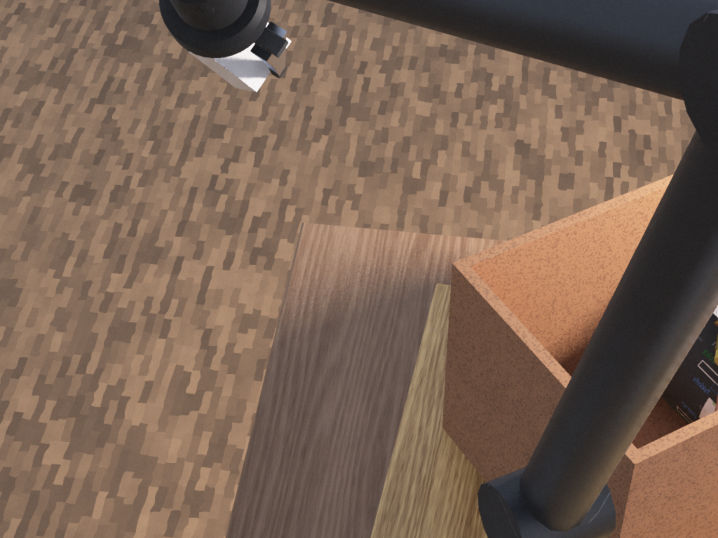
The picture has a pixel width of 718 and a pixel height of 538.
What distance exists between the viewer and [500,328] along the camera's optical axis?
0.95 meters

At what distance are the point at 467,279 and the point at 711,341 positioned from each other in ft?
0.66

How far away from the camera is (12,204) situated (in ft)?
7.55

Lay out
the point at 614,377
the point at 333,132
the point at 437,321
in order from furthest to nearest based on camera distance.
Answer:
the point at 333,132 → the point at 437,321 → the point at 614,377

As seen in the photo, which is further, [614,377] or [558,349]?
[558,349]

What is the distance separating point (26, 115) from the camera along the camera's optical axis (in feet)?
8.11

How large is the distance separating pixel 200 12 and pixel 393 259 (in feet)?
1.18

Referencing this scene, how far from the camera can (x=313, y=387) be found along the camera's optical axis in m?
1.13

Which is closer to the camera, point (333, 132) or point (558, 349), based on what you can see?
point (558, 349)

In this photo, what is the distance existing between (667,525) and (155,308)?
130.6 centimetres

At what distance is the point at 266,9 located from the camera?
98.7 cm

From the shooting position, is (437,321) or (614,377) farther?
(437,321)

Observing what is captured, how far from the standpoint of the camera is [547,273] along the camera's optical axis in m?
1.03

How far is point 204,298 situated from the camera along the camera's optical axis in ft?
7.04

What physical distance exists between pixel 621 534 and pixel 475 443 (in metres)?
0.17

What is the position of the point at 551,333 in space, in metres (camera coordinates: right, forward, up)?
(0.143, 1.079, -0.048)

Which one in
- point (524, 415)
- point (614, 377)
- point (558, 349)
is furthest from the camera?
point (558, 349)

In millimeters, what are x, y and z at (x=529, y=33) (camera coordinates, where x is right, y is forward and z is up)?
(68, 579, 94)

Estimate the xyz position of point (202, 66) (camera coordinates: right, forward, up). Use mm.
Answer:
(-278, 2573, 358)

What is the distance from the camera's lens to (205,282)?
7.126 ft

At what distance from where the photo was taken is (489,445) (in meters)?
1.03

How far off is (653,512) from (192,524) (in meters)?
1.04

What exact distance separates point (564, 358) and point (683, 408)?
3.98 inches
